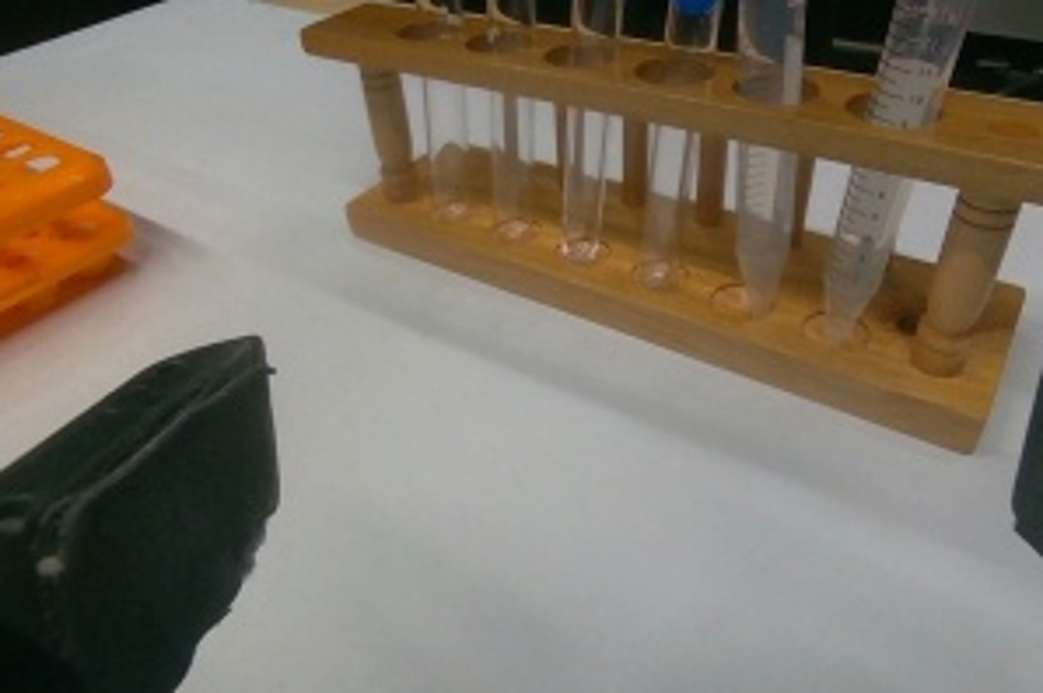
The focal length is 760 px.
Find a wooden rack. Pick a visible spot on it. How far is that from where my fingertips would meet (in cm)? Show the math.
Where the fingertips would meet: at (626, 368), depth ~ 11.2 cm
Wooden rack: at (1013, 152), depth ~ 16.7 cm
Forward = object depth - fingertip depth = 16.7 - 11.2 = 5.5 cm
Right of the fingertips ~ 9.0 cm
Down from the fingertips ~ -4.5 cm
Straight-line distance = sqrt(forward**2 + right**2 + down**2) = sqrt(5.5**2 + 9.0**2 + (-4.5)**2) = 11.5 cm
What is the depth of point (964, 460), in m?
0.207
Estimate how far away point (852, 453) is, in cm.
21.2
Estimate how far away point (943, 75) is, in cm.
17.4
